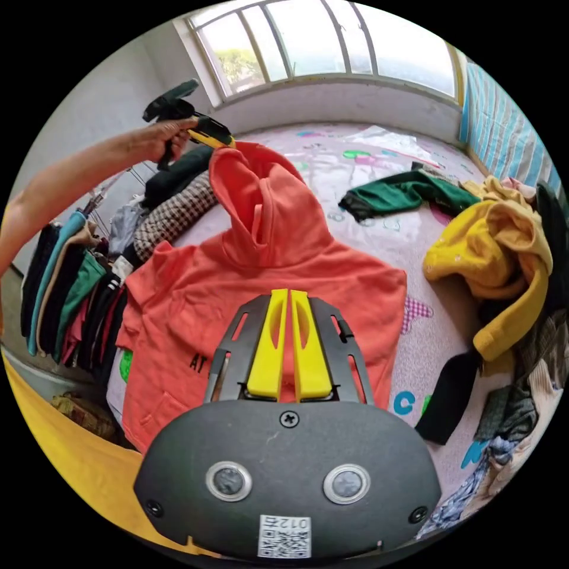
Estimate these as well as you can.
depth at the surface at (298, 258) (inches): 12.6
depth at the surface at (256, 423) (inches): 1.6
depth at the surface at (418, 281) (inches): 10.3
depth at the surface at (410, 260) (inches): 11.2
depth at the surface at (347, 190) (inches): 16.6
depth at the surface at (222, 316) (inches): 11.1
